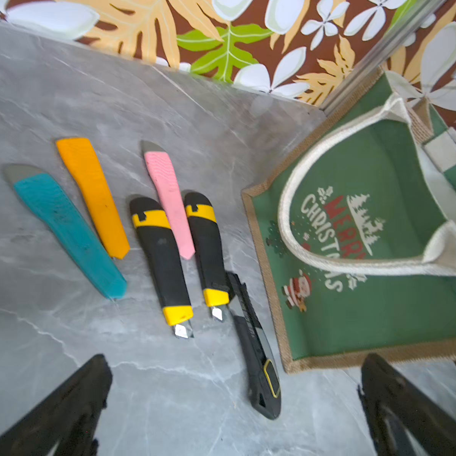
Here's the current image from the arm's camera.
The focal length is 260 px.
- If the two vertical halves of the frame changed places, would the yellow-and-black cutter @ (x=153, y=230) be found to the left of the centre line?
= no
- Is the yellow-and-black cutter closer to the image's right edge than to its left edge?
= no
